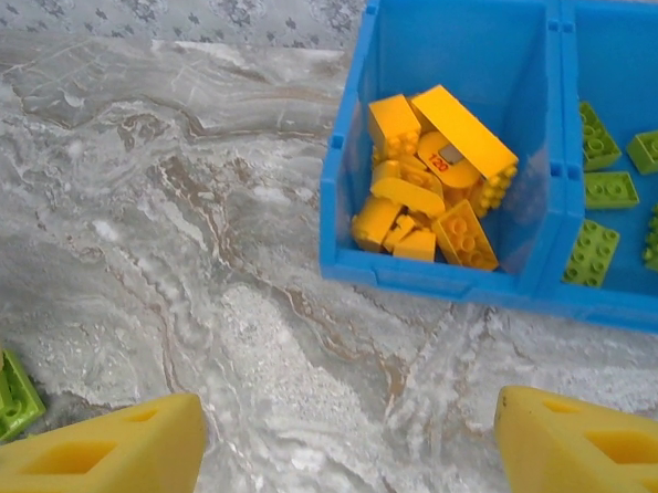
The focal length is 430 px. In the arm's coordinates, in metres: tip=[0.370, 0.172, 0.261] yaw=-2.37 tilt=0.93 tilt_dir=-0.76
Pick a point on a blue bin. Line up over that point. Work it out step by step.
Blue bin: pixel (518, 55)
Where the gripper would land: (369, 454)
Error right in the image ≈ 0.146 m
Error up in the image ≈ 0.311 m
Image right, in the arm's axes = (cos(yaw), sin(yaw)) = (cos(-2.37), sin(-2.37)) = (-0.717, -0.697)
Image up, in the arm's axes = (-sin(yaw), cos(yaw)) = (0.697, -0.717)
Move = error right × image right + error up × image up = 0.146 × (-0.717, -0.697) + 0.311 × (0.697, -0.717) = (0.112, -0.325) m
Goal = tip + move = (0.370, 0.172) + (0.112, -0.325) = (0.482, -0.153) m
Length of the move = √(0.112² + (-0.325)²) = 0.344 m
Lined up before moving (within 0.02 m)? 0.344 ≥ 0.02, so no
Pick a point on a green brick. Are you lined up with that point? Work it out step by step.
Green brick: pixel (656, 151)
Where the gripper would land: (369, 454)
Error right in the image ≈ 0.265 m
Error up in the image ≈ 0.235 m
Image right, in the arm's axes = (cos(yaw), sin(yaw)) = (cos(-2.37), sin(-2.37)) = (-0.717, -0.697)
Image up, in the arm's axes = (-sin(yaw), cos(yaw)) = (0.697, -0.717)
Move = error right × image right + error up × image up = 0.265 × (-0.717, -0.697) + 0.235 × (0.697, -0.717) = (-0.026, -0.353) m
Goal = tip + move = (0.370, 0.172) + (-0.026, -0.353) = (0.344, -0.181) m
Length of the move = √((-0.026)² + (-0.353)²) = 0.354 m
Lined up (within 0.02 m)? 0.354 ≥ 0.02, so no
